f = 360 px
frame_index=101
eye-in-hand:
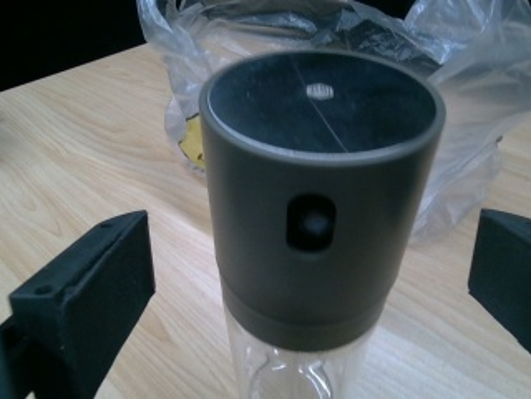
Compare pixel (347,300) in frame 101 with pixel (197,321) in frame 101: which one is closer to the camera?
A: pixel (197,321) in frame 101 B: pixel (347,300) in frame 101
B
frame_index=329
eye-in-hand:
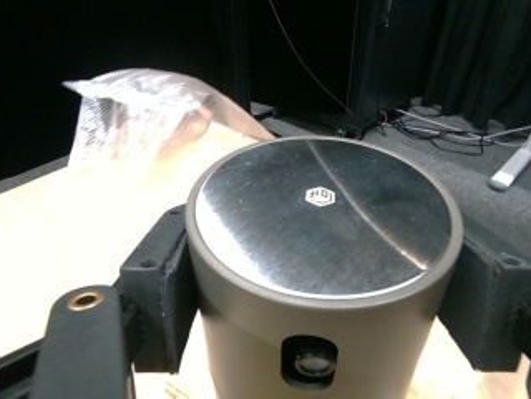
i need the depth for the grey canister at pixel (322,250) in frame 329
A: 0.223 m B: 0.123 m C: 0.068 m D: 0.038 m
C
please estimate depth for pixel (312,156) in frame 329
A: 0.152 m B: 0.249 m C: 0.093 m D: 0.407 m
C
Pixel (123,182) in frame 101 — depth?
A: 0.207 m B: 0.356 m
B
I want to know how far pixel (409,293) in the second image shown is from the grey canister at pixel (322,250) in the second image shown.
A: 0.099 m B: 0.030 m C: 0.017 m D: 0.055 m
C
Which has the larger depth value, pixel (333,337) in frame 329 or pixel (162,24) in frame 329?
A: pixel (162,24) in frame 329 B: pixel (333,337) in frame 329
A
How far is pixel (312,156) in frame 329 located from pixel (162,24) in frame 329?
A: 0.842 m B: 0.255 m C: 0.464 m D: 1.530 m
D
